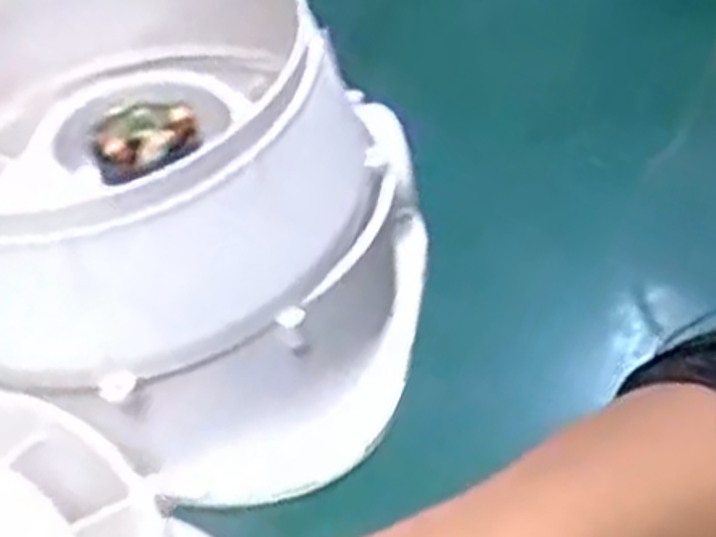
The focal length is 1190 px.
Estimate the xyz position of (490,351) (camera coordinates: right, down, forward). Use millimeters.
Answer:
(68, 42, 606)

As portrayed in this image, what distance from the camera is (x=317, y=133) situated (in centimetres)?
29.9

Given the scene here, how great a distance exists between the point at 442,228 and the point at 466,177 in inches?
1.28

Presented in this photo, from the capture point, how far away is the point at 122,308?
0.897 ft

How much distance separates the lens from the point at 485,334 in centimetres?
60.4

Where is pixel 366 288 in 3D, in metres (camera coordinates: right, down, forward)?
(0.002, 0.006, 0.346)

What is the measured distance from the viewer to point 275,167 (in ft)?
0.913

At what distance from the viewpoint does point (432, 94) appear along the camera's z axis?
55.6cm

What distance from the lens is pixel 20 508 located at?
0.262 meters

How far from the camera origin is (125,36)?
36.7cm

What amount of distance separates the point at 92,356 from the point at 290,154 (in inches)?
2.56

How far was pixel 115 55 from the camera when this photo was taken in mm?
370

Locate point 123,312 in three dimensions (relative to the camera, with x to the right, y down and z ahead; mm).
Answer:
(-53, 10, 274)

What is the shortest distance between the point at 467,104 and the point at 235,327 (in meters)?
0.291

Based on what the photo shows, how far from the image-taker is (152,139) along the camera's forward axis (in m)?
0.315

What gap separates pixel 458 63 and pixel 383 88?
0.125ft
